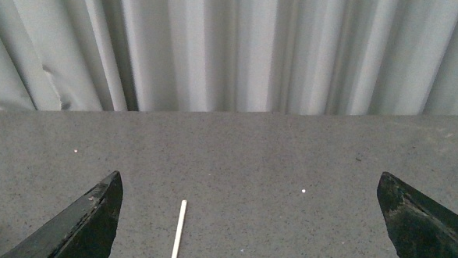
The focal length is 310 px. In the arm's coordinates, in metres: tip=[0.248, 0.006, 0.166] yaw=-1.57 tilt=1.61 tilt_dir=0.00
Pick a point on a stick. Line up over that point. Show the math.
Stick: pixel (183, 203)
Spot straight below the gripper: below the picture
Gap right in the picture ≈ -0.067 m
Gap up in the picture ≈ 0.266 m
Picture right, in the arm's axes = (cos(yaw), sin(yaw)) = (cos(-1.57), sin(-1.57)) = (0.001, -1.000)
Picture up, in the arm's axes = (-sin(yaw), cos(yaw)) = (1.000, 0.001)
Move = gap right * picture right + gap up * picture up = -0.067 * (0.001, -1.000) + 0.266 * (1.000, 0.001) = (0.266, 0.067) m
Target = tip + move = (0.248, 0.006) + (0.266, 0.067) = (0.514, 0.073) m
Distance to move = sqrt(0.266^2 + 0.067^2) = 0.274 m
Lined up before moving (within 0.02 m)? 0.274 >= 0.02, so no
